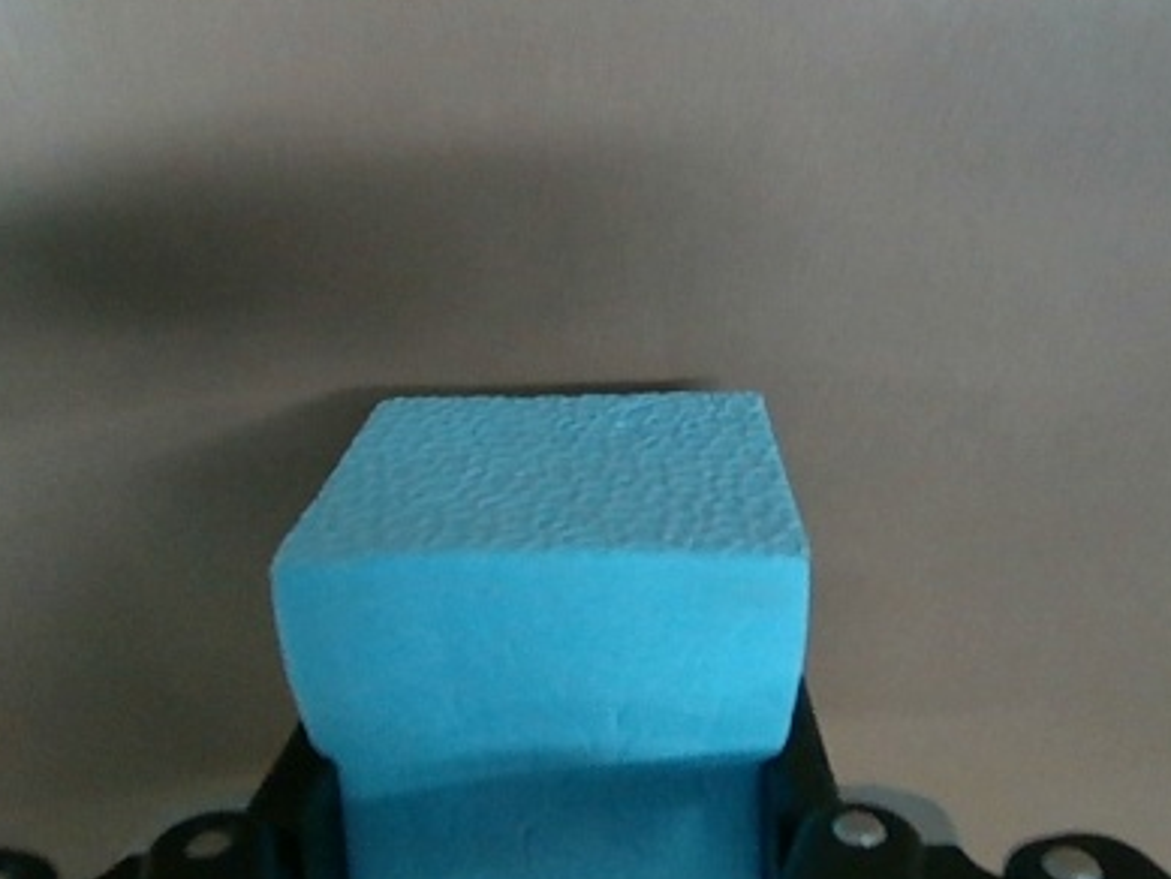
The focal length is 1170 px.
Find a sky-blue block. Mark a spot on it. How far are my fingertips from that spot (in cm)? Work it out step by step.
Where the fingertips would meet: pixel (565, 720), depth ≈ 16.4 cm
Sky-blue block: pixel (546, 594), depth ≈ 12.1 cm
Forward = object depth - fingertip depth = 12.1 - 16.4 = -4.3 cm
Right of the fingertips ≈ 0.1 cm
Down from the fingertips ≈ -2.9 cm
Distance = √(forward² + right² + down²) = √((-4.3)² + 0.1² + (-2.9)²) = 5.2 cm
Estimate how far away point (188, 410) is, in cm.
20.5
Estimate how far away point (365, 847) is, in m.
0.129
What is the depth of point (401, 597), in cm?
12.1
